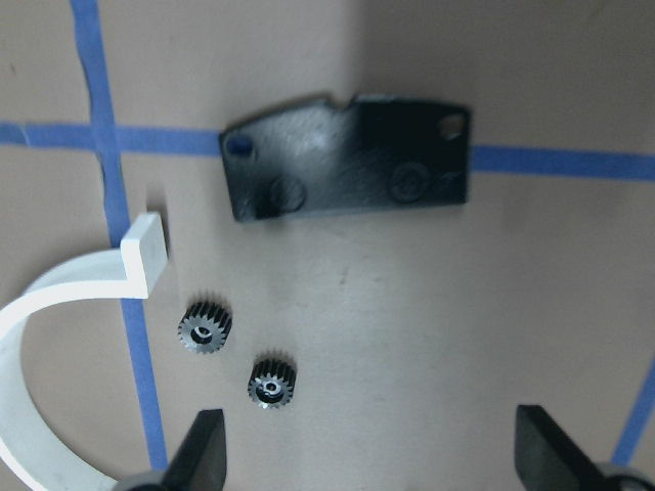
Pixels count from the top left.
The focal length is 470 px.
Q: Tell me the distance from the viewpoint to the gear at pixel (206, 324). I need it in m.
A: Somewhere near 0.232 m.
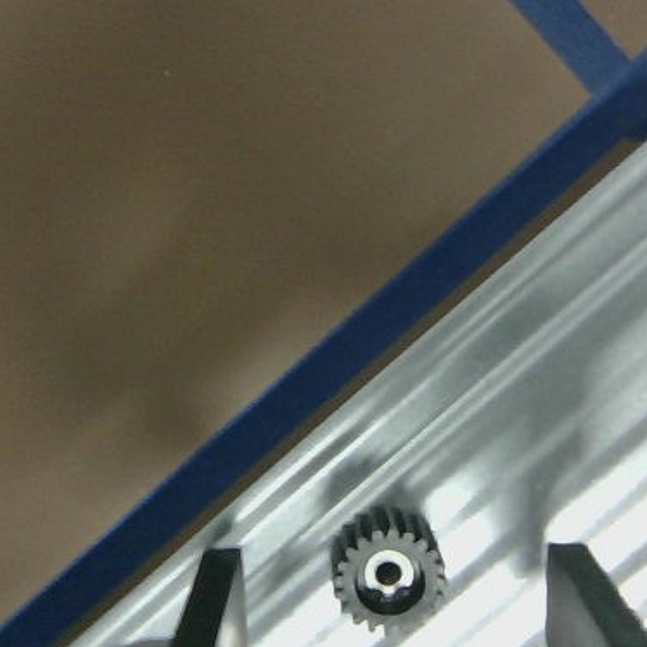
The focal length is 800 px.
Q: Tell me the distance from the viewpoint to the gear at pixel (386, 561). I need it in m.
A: Somewhere near 0.153 m.
